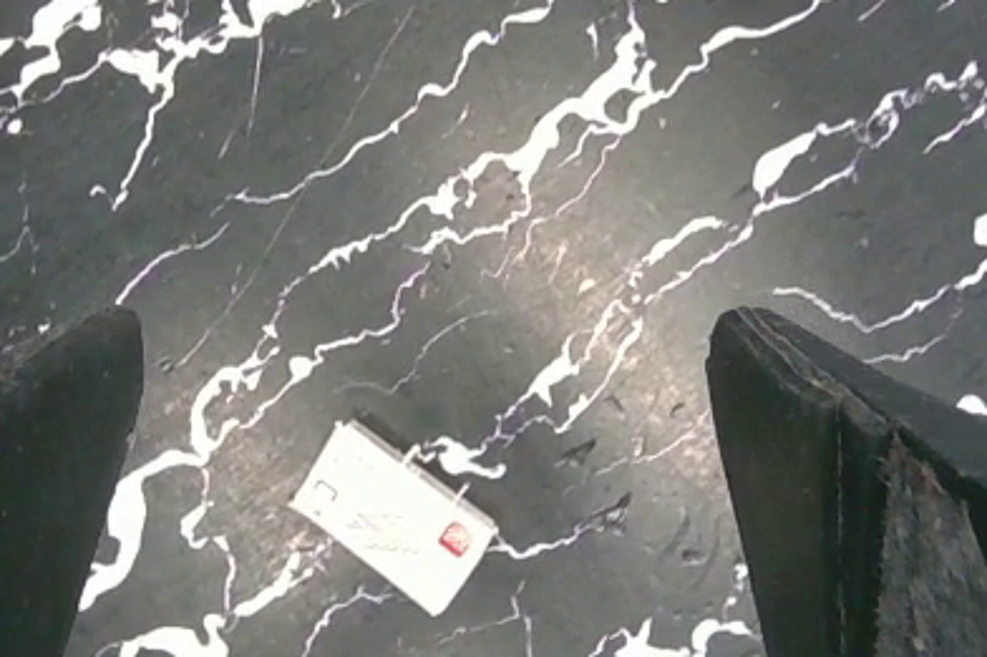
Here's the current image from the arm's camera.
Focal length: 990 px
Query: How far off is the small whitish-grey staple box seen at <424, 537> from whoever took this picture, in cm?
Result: 28.7 centimetres
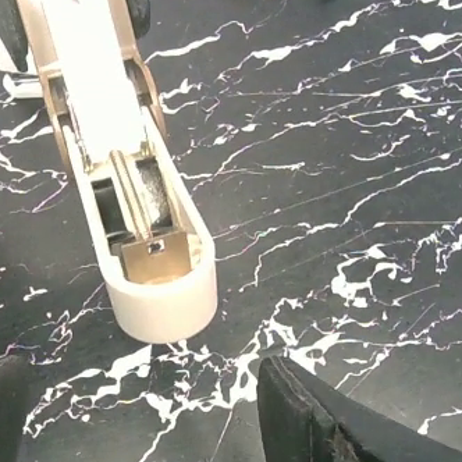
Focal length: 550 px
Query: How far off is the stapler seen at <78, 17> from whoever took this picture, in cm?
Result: 13.6 centimetres
